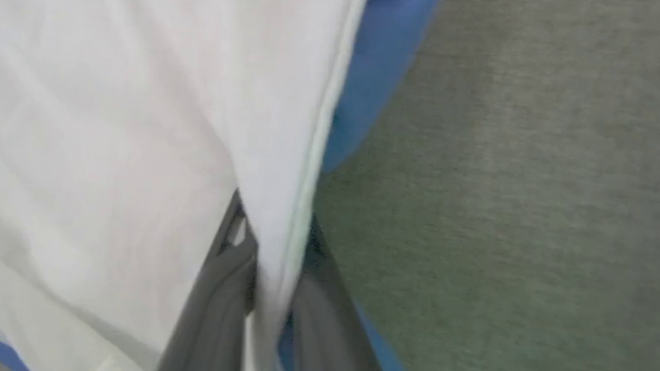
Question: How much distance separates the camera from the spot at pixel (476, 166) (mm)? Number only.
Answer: 124

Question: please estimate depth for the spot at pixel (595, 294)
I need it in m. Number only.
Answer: 0.118

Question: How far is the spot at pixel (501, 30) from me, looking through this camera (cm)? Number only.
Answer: 12.4

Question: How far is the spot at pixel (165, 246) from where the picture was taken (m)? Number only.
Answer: 0.140

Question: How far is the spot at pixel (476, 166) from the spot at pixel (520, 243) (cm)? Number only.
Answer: 2.4

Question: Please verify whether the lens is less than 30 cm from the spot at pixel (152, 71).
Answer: Yes

